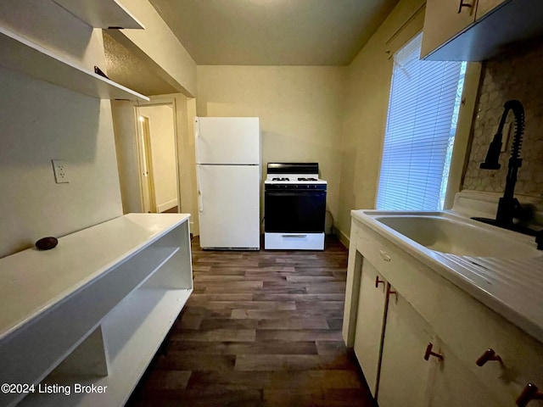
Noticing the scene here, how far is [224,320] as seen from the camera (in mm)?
1612

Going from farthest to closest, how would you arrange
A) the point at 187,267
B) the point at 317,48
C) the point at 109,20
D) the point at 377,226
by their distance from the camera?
the point at 317,48 → the point at 187,267 → the point at 109,20 → the point at 377,226

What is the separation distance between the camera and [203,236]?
9.29 feet

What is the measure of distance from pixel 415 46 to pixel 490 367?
212 cm

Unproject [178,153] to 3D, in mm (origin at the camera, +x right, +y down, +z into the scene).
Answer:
(-1489, -809, 3273)

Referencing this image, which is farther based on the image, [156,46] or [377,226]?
[156,46]

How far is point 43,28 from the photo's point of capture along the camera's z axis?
0.96 metres

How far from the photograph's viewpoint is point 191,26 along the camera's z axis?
218 cm

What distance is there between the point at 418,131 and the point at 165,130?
5281 millimetres

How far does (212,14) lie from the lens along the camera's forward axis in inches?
79.1

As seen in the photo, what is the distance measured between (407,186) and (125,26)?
2230 millimetres

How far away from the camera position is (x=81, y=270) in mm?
750

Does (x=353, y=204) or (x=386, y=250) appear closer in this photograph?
(x=386, y=250)

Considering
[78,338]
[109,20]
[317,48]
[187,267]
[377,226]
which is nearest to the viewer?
[78,338]

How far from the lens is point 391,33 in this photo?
74.8 inches

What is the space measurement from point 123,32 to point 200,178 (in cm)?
153

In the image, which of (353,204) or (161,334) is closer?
(161,334)

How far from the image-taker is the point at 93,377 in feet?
3.14

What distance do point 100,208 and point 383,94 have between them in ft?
8.78

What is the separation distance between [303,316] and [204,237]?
1729mm

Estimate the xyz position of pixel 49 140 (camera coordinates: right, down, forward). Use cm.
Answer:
(-110, -31, 101)

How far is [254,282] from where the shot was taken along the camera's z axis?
6.94 feet

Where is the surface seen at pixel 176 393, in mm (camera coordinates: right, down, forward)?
(-515, 1024, 1103)
